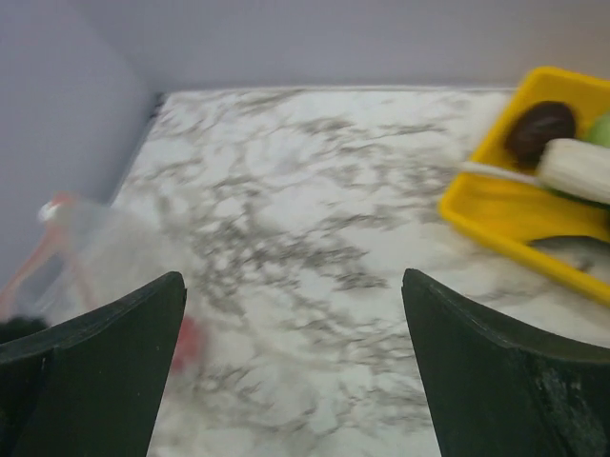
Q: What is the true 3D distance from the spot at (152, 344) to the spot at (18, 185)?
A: 0.673 m
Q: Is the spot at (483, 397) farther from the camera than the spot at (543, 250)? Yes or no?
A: No
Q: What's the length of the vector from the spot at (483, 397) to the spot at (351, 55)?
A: 0.607 m
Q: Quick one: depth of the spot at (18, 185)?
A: 0.619 m
